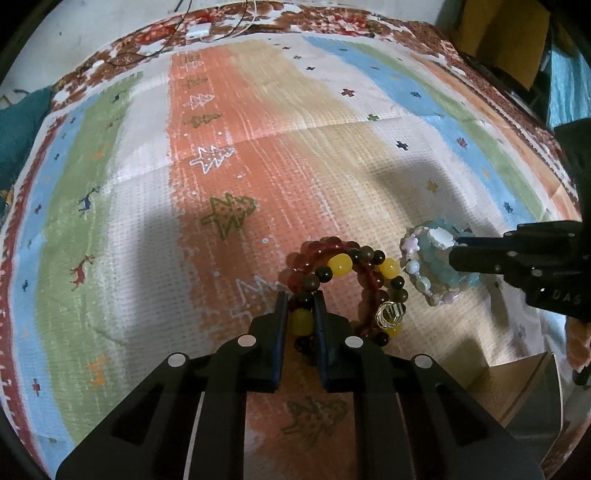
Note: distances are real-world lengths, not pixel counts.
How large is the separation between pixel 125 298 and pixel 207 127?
0.594ft

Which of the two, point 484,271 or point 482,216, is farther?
point 482,216

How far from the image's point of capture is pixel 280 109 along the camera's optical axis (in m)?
0.227

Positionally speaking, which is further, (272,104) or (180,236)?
(272,104)

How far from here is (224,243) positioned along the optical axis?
150 millimetres

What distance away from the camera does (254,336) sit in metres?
0.086

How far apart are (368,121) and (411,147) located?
0.193ft

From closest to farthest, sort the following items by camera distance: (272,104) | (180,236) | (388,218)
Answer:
(180,236)
(388,218)
(272,104)

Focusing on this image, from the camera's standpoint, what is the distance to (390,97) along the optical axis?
0.889ft

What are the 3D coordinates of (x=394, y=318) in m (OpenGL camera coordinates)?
(0.059, -0.046, -0.127)

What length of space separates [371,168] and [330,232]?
0.083 metres

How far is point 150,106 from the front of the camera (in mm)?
223

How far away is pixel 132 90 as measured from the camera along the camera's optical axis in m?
0.247

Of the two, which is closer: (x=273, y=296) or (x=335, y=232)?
(x=273, y=296)

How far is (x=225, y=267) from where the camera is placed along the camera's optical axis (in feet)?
0.467

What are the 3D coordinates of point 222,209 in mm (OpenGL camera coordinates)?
(-57, 26, -161)

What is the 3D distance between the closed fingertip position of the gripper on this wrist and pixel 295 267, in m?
0.024

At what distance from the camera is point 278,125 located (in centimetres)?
21.1

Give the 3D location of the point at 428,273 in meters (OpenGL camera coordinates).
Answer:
(0.097, -0.022, -0.150)

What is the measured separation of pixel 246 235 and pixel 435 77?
641mm

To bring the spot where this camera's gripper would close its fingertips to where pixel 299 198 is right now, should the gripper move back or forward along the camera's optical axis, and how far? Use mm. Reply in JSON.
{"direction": "forward", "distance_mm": 41}

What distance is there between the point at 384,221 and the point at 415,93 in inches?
12.14

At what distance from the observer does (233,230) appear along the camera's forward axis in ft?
0.507

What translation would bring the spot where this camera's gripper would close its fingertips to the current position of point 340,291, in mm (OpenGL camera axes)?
(27, 4, -12)

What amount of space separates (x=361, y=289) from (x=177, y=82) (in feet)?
1.271

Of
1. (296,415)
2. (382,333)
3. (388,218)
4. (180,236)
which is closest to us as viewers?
(296,415)

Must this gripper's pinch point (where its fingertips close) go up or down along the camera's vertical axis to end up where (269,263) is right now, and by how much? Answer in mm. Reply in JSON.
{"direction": "up", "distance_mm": 22}
